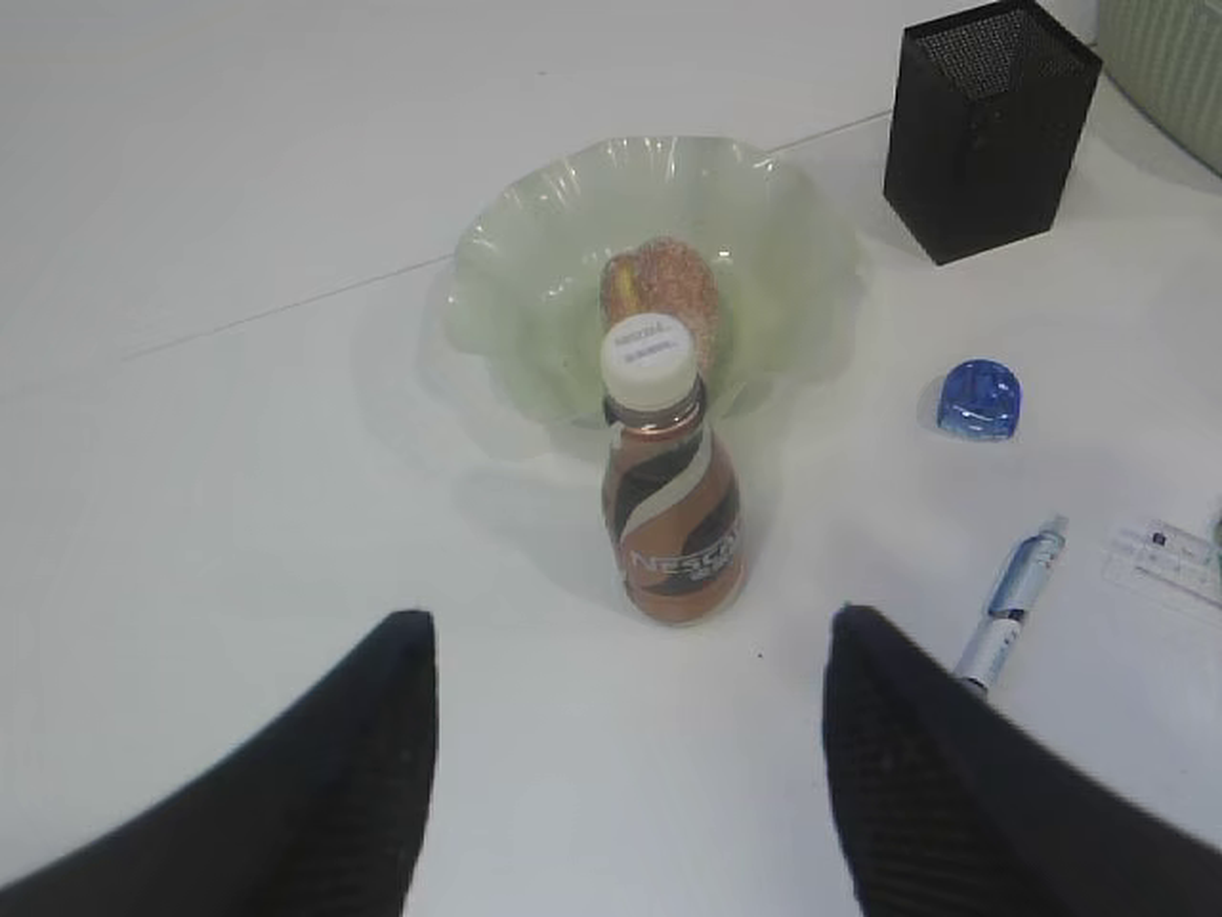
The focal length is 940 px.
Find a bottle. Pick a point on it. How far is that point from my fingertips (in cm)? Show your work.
Where the fingertips would meet: at (631, 675), depth ≈ 12.0 cm
Bottle: at (669, 486), depth ≈ 34.5 cm
Ahead = object depth - fingertip depth = 34.5 - 12.0 = 22.5 cm
Right of the fingertips ≈ 1.8 cm
Down from the fingertips ≈ -1.0 cm
Straight-line distance = √(ahead² + right² + down²) = √(22.5² + 1.8² + (-1.0)²) = 22.6 cm
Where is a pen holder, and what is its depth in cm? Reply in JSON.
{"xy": [986, 172], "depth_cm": 48.8}
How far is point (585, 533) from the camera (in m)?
0.460
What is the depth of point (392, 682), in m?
0.097
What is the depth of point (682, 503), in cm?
35.1
